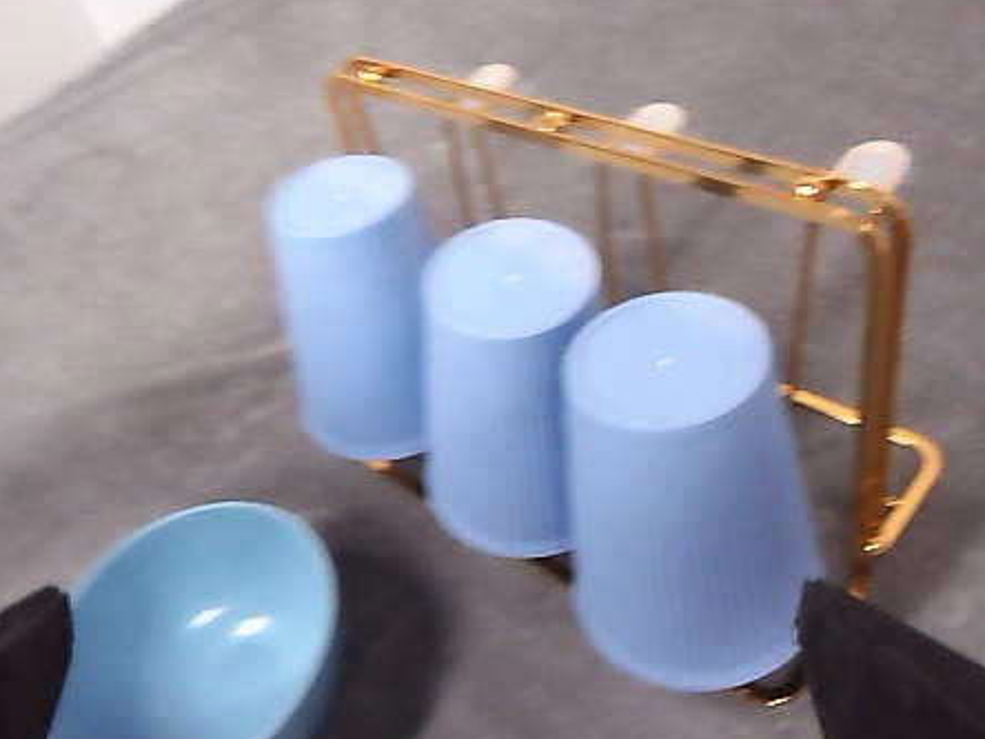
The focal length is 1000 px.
Query: Which horizontal direction in the frame leads the bowl at (198, 689) to the cup?
A: left
B: right
Result: B
Query: Against the bowl at (198, 689), is the cup nearer to or farther from the camera? Choose closer or farther.
A: closer
B: farther
Result: A
Query: Looking at the gripper camera image, is the cup narrower than 15 centimeters?
A: No
B: Yes
Result: B
Query: Is the bowl at (198, 689) down or up from the cup as it appears in the image?
A: up
B: down
Result: B
